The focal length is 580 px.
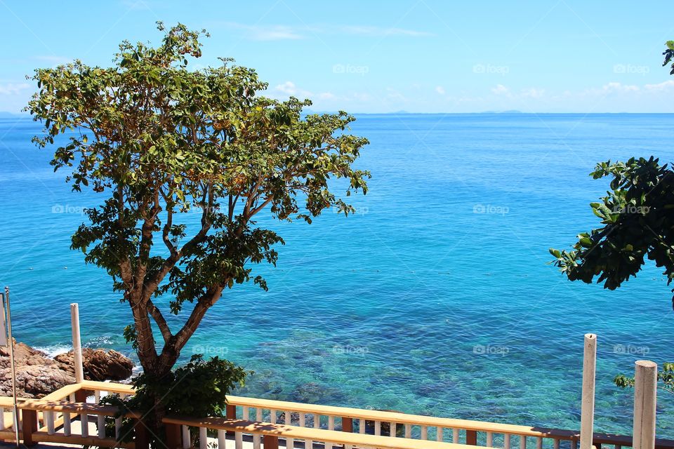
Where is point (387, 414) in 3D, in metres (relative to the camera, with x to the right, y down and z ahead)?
(0.59, 2.19, 6.73)

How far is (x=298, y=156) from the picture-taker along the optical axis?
6.68m

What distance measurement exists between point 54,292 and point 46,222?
748 inches

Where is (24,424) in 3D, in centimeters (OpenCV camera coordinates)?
(-399, 255, 744)

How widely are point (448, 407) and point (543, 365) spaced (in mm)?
4201

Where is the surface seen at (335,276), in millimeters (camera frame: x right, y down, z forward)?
(-52, 2534, 28656)

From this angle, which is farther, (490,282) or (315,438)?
(490,282)

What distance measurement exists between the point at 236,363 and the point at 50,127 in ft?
39.9

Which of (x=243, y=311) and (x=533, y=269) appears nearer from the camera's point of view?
(x=243, y=311)

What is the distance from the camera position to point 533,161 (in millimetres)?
77812

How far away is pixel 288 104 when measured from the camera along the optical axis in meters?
7.15

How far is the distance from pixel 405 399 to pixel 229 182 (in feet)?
33.8

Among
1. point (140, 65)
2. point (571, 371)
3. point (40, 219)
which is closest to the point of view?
point (140, 65)

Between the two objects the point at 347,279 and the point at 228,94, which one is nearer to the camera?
the point at 228,94

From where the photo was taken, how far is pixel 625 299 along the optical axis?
2500cm

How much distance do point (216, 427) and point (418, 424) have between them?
2.33 meters

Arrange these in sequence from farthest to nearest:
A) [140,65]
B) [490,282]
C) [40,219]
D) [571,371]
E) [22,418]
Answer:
[40,219] → [490,282] → [571,371] → [22,418] → [140,65]

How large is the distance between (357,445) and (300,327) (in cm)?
1466

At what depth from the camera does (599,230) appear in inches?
205

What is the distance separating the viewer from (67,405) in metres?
7.30

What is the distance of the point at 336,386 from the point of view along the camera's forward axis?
51.9 ft

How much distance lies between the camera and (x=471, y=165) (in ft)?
250

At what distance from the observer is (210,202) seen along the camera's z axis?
736cm
